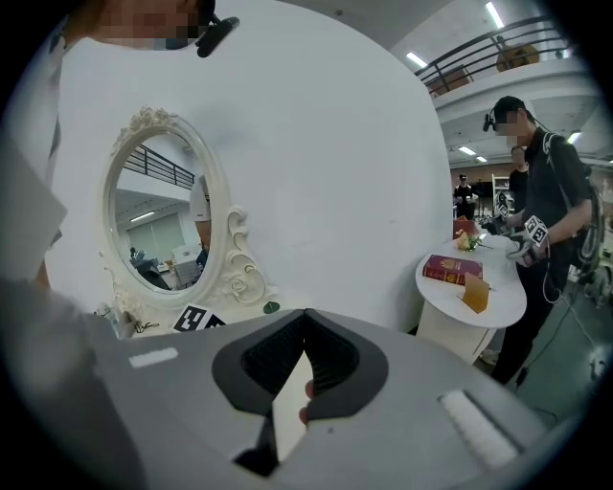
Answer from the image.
Pixel (257, 197) has a depth from the camera of 0.434 m.
The distance from the camera to pixel (429, 239) exceeds that to pixel (439, 277) by 0.258 m.
Comparing how far pixel (355, 169) and pixel (242, 220) are from the camera, the nearer is pixel (242, 220).
distance from pixel (242, 220) to pixel (439, 277) is roughly 0.841 m
The estimated depth of pixel (238, 237) from the camera is 0.415 m.
From the look of it, pixel (235, 132) is 0.367 m from the camera.
